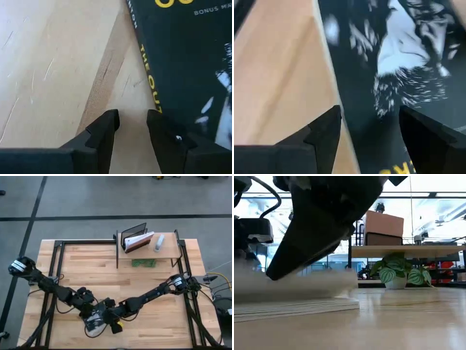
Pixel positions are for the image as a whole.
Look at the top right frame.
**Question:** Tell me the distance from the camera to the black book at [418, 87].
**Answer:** approximately 12.8 cm

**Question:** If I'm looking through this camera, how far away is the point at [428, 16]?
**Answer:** approximately 14.6 cm

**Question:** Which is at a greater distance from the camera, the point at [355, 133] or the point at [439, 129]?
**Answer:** the point at [355, 133]

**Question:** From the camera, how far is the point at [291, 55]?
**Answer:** approximately 16.2 cm

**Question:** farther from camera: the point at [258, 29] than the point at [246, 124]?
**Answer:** yep

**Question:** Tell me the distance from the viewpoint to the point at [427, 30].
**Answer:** approximately 14.1 cm

